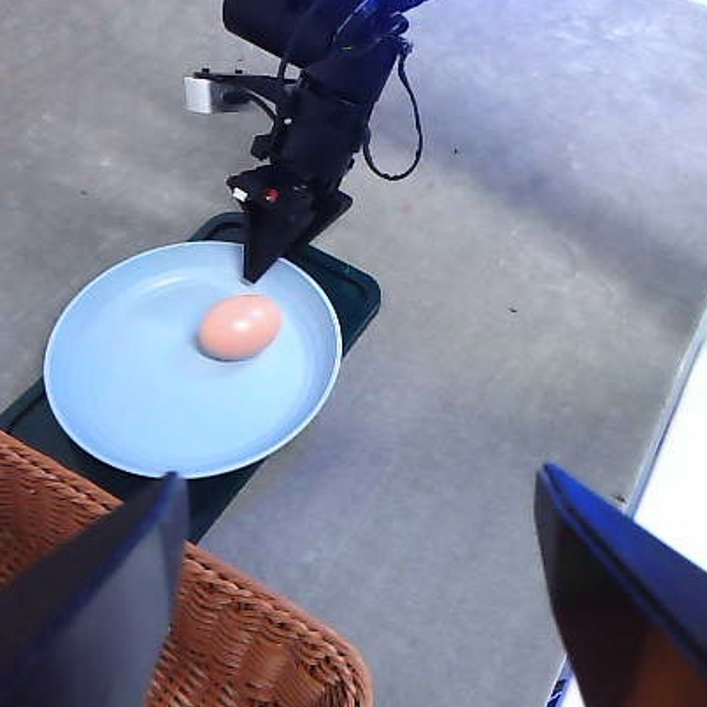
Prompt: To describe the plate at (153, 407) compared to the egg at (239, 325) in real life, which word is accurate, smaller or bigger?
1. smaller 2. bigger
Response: 2.

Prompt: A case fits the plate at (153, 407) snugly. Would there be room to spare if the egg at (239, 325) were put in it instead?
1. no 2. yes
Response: 2.

